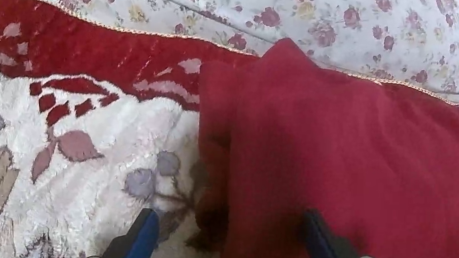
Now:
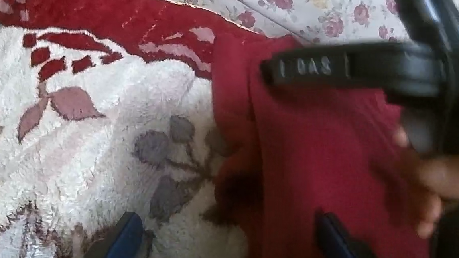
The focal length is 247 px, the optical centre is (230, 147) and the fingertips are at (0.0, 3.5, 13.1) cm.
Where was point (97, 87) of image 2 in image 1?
[96, 130]
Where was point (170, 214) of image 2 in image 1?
[159, 241]
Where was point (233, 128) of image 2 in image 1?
[216, 157]
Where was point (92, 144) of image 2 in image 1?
[92, 183]
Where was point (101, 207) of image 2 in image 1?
[98, 238]
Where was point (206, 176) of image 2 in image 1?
[190, 205]
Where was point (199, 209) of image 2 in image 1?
[183, 236]
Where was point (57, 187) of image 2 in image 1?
[65, 221]
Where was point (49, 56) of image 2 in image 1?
[54, 102]
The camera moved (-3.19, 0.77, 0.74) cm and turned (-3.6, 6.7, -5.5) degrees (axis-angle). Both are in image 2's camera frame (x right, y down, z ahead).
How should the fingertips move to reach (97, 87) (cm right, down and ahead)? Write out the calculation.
Same point in image 1: (96, 130)
Lens distortion: large, but it has little effect on this depth
Without the rotation = (96, 130) rotated by (3.6, -6.7, 5.5) degrees = (58, 97)
Disparity in x = 58 - 97 = -39 px
Pixels from centre = 58 - 230 = -172 px
Depth = (focal length * move right - pixels from centre * move ahead) / disparity = (247 * (-3.19) - (-172) * 0.74) / (-39) = (-787.93 - (-127.28)) / (-39) = -660.65 / (-39) = 16.9 cm
Right of the camera: about -10.3 cm
Down from the camera: about -4.6 cm
From the fingertips = (right, down, depth) - fingertips = (-10.3, -4.6, 16.9) - (0.0, 3.5, 13.1) = (-10.3, -8.1, 3.8) cm
Is that point where the fingertips would close? no
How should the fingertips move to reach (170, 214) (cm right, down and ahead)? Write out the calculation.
Same point in image 1: (159, 241)
Lens distortion: too large to triangulate
Depth by eye: about 12.5 cm
Right of the camera: about -3.1 cm
Down from the camera: about 3.6 cm
From the fingertips = (right, down, depth) - fingertips = (-3.1, 3.6, 12.5) - (0.0, 3.5, 13.1) = (-3.1, 0.1, -0.6) cm
Is that point where the fingertips would close? maybe
